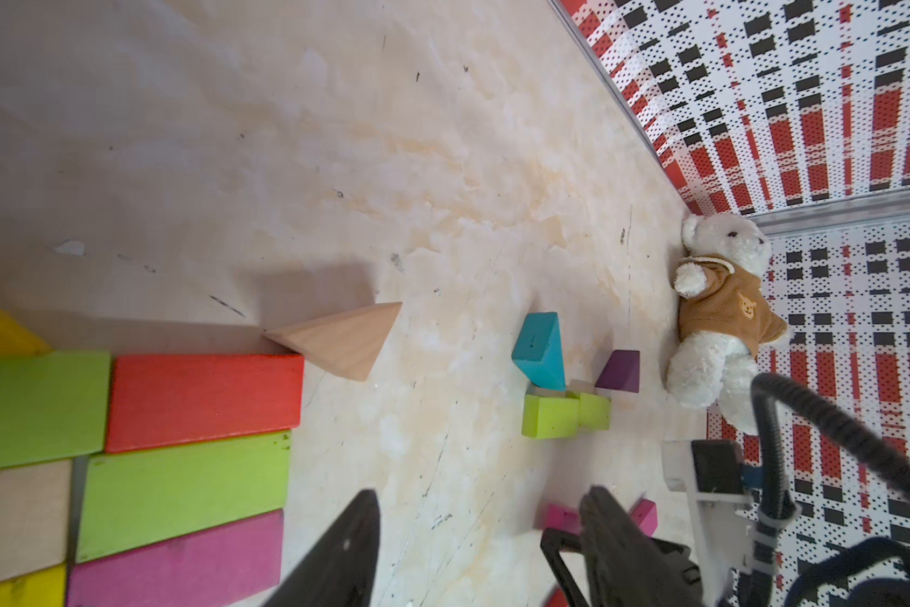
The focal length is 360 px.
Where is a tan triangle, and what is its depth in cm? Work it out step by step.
Position in the image: (344, 336)
Edge pixels: (332, 314), (347, 378)
Apparent size = sqrt((347 - 332)^2 + (378 - 314)^2) = 66 px
Actual size ≈ 2.7 cm
Depth = focal length * actual size / apparent size = 360 * 2.7 / 66 = 14.7 cm
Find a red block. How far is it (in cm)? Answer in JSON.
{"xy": [203, 399], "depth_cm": 13.4}
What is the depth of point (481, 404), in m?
0.256
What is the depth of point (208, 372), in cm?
13.5
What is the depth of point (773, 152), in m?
0.554
